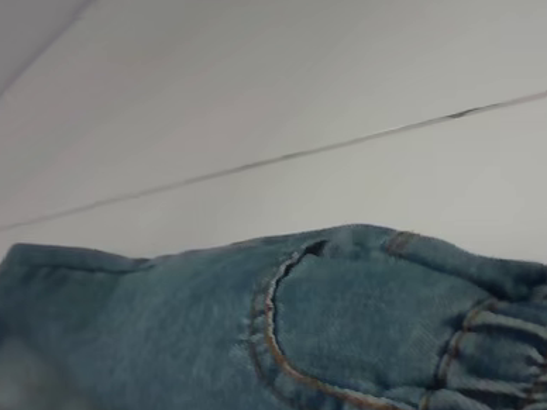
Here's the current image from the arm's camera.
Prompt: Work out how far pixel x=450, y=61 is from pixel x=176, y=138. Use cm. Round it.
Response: From pixel x=450, y=61 to pixel x=176, y=138 it is 22 centimetres.

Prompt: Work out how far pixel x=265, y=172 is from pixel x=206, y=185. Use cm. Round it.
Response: From pixel x=265, y=172 to pixel x=206, y=185 it is 5 centimetres.

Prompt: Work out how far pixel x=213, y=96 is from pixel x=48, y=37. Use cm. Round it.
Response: From pixel x=213, y=96 to pixel x=48, y=37 it is 52 centimetres.

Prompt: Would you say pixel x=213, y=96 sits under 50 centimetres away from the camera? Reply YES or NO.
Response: NO.

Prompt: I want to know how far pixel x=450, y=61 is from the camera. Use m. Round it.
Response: Pixel x=450, y=61 is at a depth of 0.49 metres.

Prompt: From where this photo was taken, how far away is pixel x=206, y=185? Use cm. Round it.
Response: From where the picture was taken, pixel x=206, y=185 is about 54 centimetres away.

